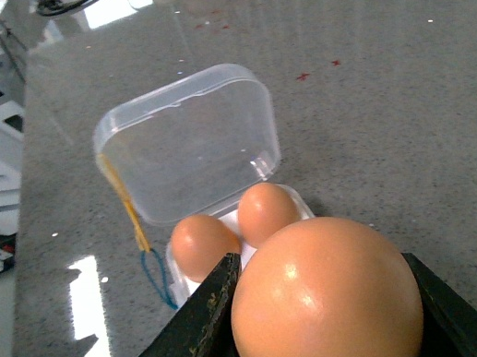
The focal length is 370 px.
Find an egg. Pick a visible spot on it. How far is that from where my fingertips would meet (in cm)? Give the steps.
Where the fingertips would meet: at (310, 266), depth ≈ 10.0 cm
Egg: at (327, 307), depth ≈ 6.9 cm
Ahead = object depth − fingertip depth = 6.9 − 10.0 = -3.1 cm
Right of the fingertips ≈ 0.1 cm
Down from the fingertips ≈ 0.1 cm
Distance = √(ahead² + right² + down²) = √((-3.1)² + 0.1² + 0.1²) = 3.1 cm
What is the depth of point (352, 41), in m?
0.478
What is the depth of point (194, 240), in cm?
22.5
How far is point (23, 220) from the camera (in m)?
0.352
